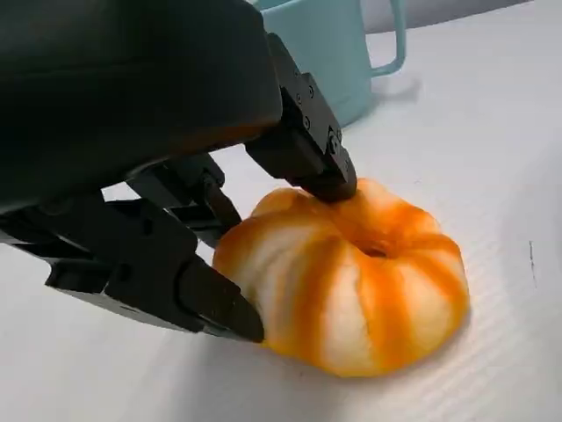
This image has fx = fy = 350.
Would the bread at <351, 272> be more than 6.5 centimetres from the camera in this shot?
Yes.
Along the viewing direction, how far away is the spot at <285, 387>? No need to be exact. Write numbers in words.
Fifteen centimetres.
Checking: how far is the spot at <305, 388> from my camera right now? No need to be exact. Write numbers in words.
Fifteen centimetres.
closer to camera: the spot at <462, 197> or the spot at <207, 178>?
The spot at <207, 178>.
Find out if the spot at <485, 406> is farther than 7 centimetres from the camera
Yes.
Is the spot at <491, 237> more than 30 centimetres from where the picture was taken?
No.
